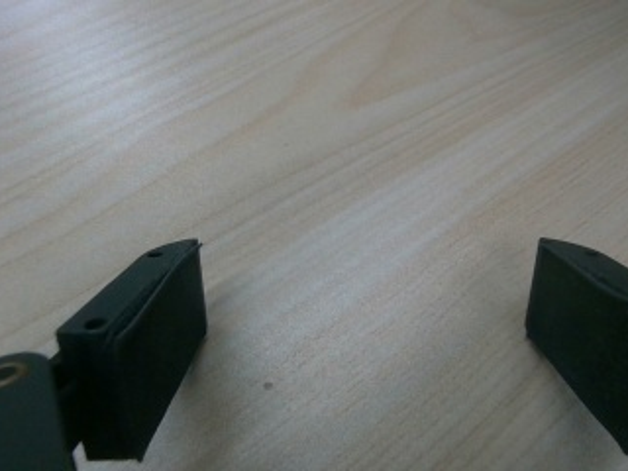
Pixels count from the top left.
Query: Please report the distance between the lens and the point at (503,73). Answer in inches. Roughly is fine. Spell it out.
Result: Six inches
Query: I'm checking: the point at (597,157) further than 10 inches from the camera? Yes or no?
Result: No
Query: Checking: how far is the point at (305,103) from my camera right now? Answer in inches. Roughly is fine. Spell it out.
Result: Six inches
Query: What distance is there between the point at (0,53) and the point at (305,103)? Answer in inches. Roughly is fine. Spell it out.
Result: Four inches
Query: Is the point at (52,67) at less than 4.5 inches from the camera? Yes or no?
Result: No
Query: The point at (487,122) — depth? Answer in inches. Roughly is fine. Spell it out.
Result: Five inches
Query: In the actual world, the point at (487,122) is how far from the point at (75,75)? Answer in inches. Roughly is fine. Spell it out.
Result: Six inches
